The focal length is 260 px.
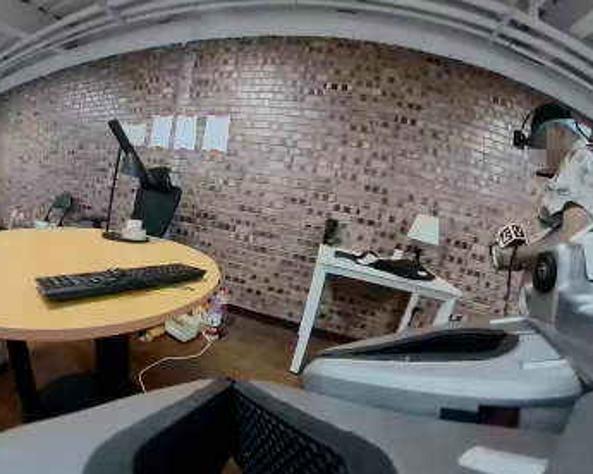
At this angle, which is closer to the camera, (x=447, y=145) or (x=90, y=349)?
(x=90, y=349)

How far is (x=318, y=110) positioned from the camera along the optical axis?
1.912 meters

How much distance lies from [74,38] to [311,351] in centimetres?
358.0

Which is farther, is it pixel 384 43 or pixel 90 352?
pixel 384 43

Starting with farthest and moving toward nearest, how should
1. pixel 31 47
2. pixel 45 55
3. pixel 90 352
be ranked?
pixel 45 55, pixel 31 47, pixel 90 352

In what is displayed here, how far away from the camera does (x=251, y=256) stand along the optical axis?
2.126 m

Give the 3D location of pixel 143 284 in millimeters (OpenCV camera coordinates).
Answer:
(-373, 117, 559)

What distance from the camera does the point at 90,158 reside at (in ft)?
6.805

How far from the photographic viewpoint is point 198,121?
197.0 centimetres

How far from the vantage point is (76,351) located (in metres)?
1.124

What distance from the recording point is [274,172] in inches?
79.04

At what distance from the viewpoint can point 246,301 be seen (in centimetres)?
218.7

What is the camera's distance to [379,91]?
73.15 inches

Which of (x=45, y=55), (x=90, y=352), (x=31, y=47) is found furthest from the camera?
(x=45, y=55)

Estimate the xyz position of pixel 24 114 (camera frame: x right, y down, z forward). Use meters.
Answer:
(-3.310, -1.706, 2.013)

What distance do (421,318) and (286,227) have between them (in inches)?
52.86

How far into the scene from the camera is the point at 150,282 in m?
0.574

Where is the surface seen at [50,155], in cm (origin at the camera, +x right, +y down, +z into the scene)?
(-274.8, -102.9, 209.2)

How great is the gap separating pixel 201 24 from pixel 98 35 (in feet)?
3.771

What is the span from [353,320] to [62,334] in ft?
6.862

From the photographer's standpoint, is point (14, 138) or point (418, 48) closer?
point (418, 48)

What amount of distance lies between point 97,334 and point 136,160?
83.5 centimetres

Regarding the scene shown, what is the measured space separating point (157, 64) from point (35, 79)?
1971 millimetres
